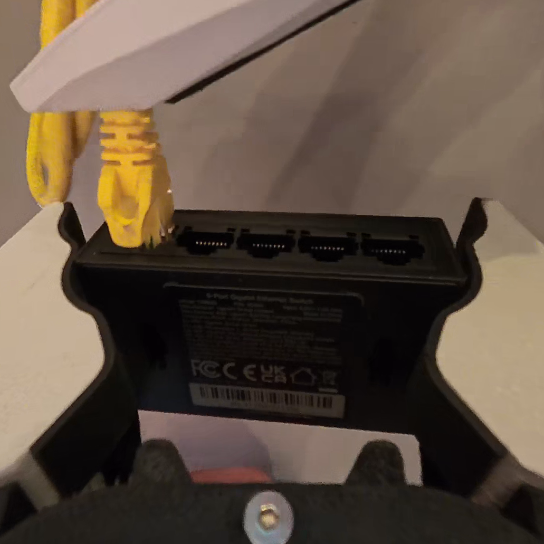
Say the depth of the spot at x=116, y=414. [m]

0.076 m

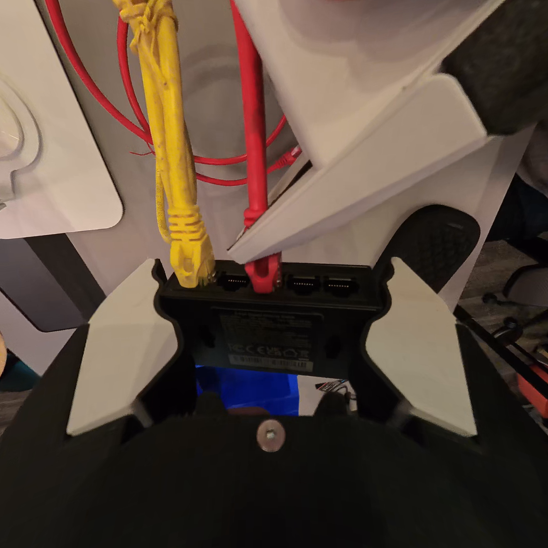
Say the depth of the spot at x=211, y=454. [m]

0.047 m

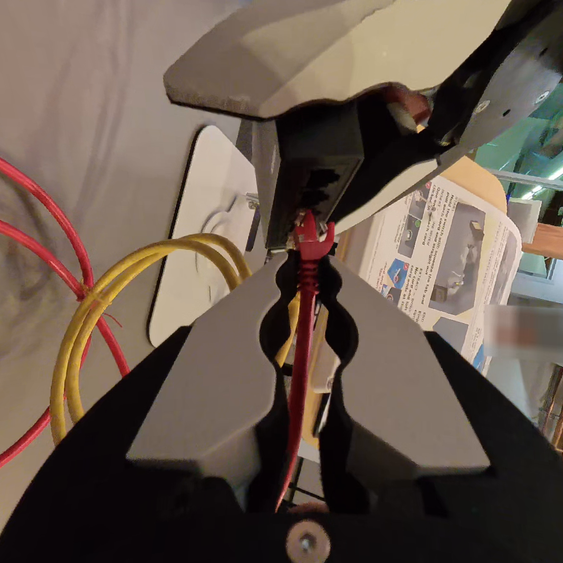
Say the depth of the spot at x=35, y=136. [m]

0.216 m

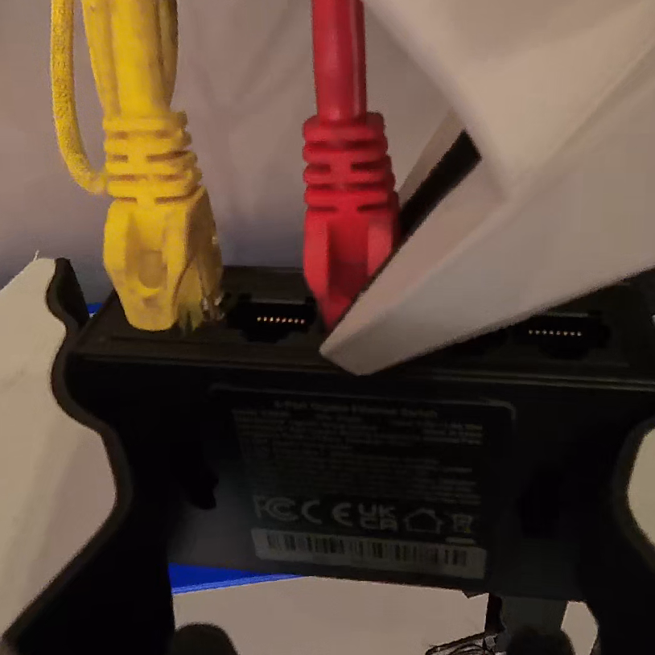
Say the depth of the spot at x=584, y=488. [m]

0.093 m

